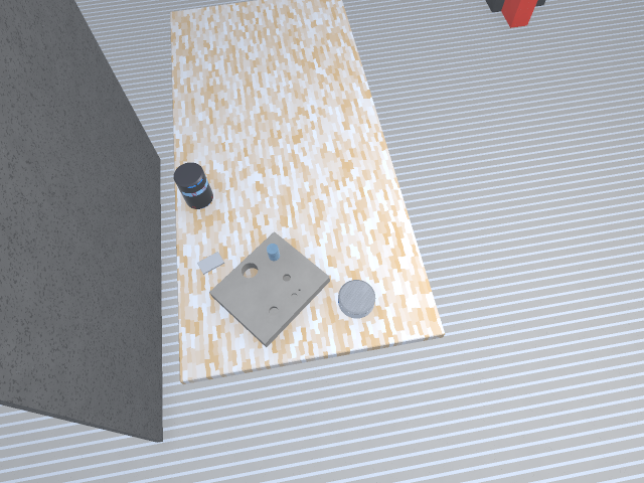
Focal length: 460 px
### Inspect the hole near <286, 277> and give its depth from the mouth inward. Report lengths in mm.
Approx. 10 millimetres.

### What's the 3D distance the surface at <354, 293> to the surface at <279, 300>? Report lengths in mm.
Approx. 173 millimetres.

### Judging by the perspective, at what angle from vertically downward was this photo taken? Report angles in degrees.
Approx. 28°.

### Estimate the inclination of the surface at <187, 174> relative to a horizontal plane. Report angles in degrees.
Approx. 0°.

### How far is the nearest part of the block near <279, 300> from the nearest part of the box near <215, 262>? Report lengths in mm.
Approx. 43 millimetres.

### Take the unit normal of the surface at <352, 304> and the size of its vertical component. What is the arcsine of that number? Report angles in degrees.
Approx. 90°.

